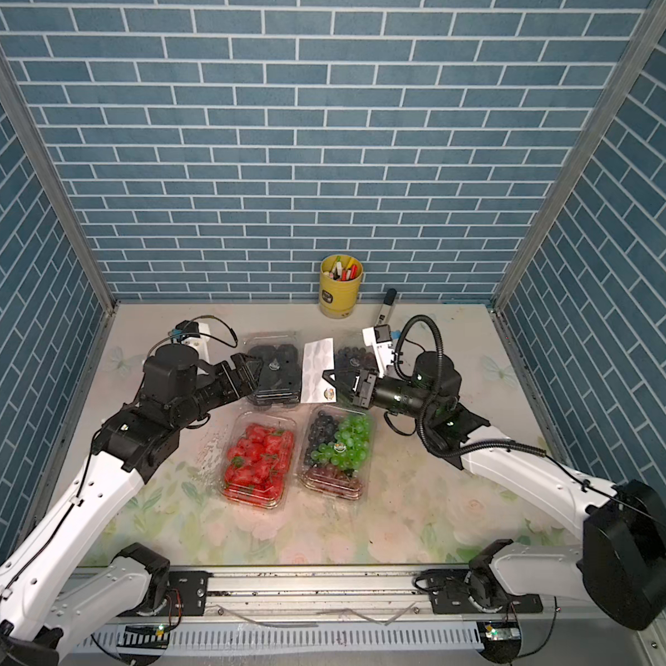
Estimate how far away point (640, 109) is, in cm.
77.8
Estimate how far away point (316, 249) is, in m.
1.128
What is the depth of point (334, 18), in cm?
73.3
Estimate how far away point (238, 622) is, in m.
0.724
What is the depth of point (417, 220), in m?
1.063
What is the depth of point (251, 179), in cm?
97.2
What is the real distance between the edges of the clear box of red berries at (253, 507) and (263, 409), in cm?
22.2
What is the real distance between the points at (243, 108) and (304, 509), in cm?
84.1
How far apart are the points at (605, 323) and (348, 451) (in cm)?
60.4
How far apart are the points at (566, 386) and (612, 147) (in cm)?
53.0
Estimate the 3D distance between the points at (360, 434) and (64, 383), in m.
0.753
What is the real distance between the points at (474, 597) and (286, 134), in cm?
97.4
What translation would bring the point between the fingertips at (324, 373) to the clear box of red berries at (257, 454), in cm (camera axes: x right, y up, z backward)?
-13.1, -18.1, -11.4
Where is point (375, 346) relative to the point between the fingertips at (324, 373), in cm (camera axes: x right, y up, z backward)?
8.5, 5.0, 4.7
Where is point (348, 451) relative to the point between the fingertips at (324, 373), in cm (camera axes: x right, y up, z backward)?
5.8, -17.0, -9.5
